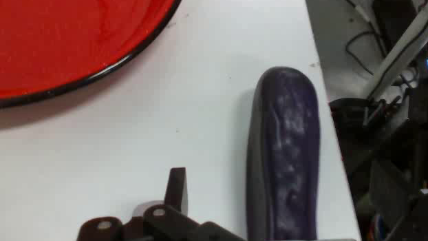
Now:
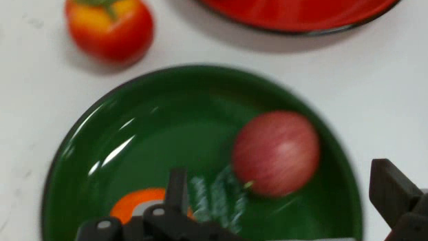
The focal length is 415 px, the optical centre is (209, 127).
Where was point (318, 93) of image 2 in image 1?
[31, 187]
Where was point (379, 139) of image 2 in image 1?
out of view
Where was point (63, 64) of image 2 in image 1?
out of view
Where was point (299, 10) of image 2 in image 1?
[20, 61]
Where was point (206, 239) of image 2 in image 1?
on the gripper
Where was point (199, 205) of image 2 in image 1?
out of view
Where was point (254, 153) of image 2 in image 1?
out of view
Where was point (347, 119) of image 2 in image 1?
[70, 227]
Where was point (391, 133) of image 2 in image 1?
out of view
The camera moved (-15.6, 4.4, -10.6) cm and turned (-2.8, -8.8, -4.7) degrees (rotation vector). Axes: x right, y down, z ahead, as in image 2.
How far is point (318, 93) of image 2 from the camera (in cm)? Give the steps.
Same point in image 1: (31, 187)
Lens distortion: small
With the camera's turn undone = (31, 187) rotated by (2.8, 8.8, 4.7) degrees = (100, 152)
Shift in x = 100 - 318 = -218 px
Pixels from centre = 100 - 209 = -109 px
Depth = (focal length · move right - pixels from centre · move ahead) / shift = (415 · (-15.6) - (-109) · (-10.6)) / (-218) = (-6474 - 1155.4) / (-218) = -7629.4 / (-218) = 35.0 cm
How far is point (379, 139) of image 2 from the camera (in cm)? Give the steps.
Same point in image 1: out of view, so can't triangulate
Estimated depth ≈ 33.6 cm
